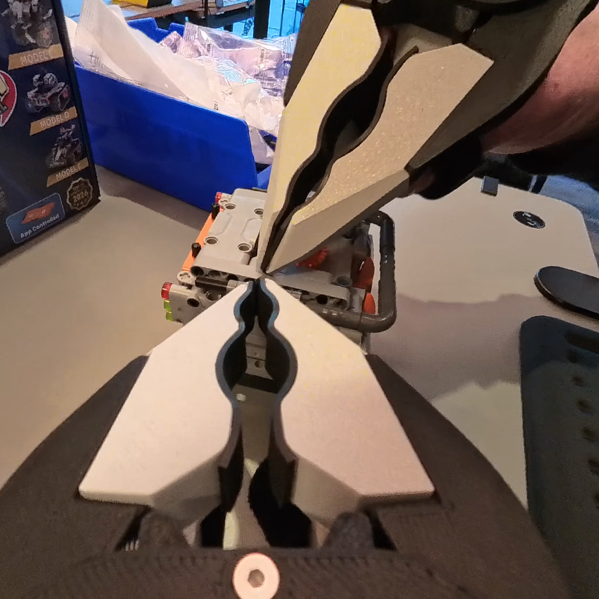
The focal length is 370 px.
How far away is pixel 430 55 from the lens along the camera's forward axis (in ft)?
0.451

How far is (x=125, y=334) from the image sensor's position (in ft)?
0.823

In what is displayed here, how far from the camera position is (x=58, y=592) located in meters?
0.042

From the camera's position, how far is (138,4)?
2166mm

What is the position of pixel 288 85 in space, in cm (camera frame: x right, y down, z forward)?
(-0.6, -8.4, 15.4)

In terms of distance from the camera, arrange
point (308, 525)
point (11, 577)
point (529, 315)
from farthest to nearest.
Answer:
point (529, 315) > point (308, 525) > point (11, 577)

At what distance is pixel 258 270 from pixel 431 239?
0.292 m

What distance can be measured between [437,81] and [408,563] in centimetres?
14.2

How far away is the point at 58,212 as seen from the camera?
31.6cm

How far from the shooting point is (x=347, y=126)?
16.4cm

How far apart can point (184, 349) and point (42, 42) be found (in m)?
0.291

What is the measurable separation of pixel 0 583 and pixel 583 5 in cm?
19.6

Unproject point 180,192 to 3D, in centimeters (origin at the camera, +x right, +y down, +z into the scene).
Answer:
(-12.4, -10.8, 37.3)

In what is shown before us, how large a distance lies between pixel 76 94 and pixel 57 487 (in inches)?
13.34

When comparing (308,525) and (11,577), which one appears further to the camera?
(308,525)

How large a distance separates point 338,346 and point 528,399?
231 millimetres

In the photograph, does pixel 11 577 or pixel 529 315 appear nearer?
pixel 11 577

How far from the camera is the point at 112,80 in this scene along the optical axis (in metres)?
0.316

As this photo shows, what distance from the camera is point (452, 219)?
1.451 feet

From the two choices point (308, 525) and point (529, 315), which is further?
point (529, 315)

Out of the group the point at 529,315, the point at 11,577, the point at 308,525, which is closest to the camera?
the point at 11,577

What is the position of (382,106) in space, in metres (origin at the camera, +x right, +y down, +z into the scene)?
(0.028, -0.068, 0.141)

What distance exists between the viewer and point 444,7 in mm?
141
